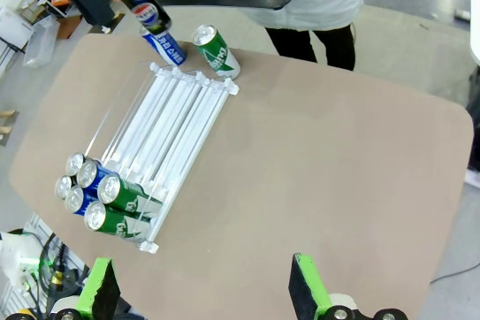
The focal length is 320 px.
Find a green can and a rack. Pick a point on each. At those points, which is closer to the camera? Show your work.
Green can: pixel (209, 42), depth ≈ 56.7 cm
Rack: pixel (154, 147), depth ≈ 69.7 cm
Compare the depths: 56.7 < 69.7
Answer: green can
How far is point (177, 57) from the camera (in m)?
0.738
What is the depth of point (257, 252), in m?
0.529
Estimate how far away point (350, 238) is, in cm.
47.0
